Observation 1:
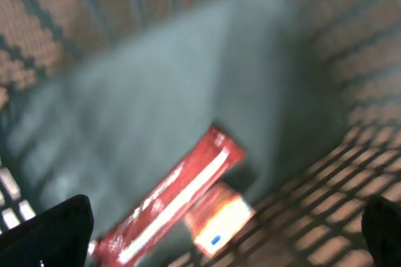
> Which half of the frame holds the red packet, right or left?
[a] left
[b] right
a
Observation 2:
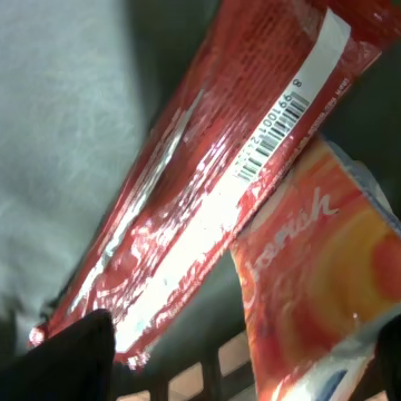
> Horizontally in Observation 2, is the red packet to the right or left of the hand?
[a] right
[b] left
a
